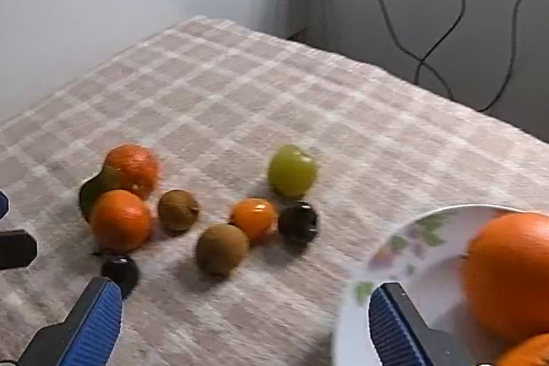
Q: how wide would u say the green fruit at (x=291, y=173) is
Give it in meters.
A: 0.030 meters
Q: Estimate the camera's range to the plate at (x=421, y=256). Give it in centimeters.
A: It's about 21.7 centimeters away.
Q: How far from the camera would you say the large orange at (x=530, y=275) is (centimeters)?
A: Somewhere near 16.0 centimeters.
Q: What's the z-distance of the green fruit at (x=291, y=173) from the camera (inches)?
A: That's 10.9 inches.
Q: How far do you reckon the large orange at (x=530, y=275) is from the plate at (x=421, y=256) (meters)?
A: My estimate is 0.066 meters.
